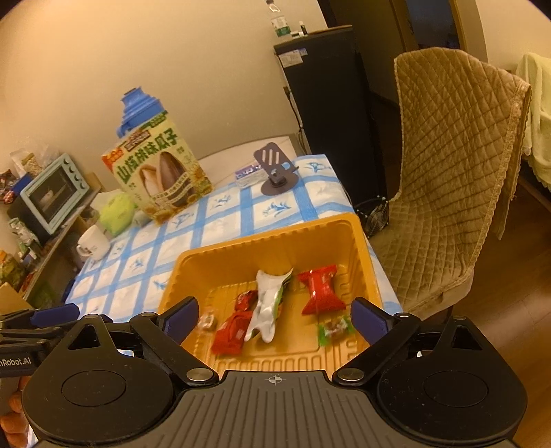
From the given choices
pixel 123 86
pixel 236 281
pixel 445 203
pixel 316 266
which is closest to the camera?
pixel 316 266

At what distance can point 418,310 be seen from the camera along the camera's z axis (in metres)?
0.62

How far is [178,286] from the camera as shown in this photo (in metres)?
0.35

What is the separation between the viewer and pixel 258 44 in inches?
36.24

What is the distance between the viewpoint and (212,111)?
1122 millimetres

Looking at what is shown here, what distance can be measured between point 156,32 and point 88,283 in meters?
1.11

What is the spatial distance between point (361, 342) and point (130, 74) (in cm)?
139.8

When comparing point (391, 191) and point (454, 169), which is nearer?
point (454, 169)

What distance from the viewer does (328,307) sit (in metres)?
0.29

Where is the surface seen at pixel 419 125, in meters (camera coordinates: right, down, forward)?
(0.413, -0.323, 0.603)

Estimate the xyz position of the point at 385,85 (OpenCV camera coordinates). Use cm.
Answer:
(128.3, -178.4, 242.1)

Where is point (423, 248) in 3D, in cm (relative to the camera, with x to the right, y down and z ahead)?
(44.4, 3.1, 68.5)

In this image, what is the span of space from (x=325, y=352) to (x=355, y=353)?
3.4cm

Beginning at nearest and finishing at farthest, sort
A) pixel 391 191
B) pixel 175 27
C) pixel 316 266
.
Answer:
pixel 316 266 < pixel 175 27 < pixel 391 191

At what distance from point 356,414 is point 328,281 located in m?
0.27

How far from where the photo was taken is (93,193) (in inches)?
49.27

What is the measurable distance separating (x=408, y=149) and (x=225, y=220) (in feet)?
1.99

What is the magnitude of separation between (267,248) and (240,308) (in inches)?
3.53

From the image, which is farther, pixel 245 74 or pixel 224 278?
pixel 245 74

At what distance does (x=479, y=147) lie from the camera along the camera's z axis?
41.3cm

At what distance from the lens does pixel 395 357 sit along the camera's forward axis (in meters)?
0.07

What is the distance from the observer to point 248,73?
1.01 meters

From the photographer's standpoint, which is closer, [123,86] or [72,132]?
[123,86]
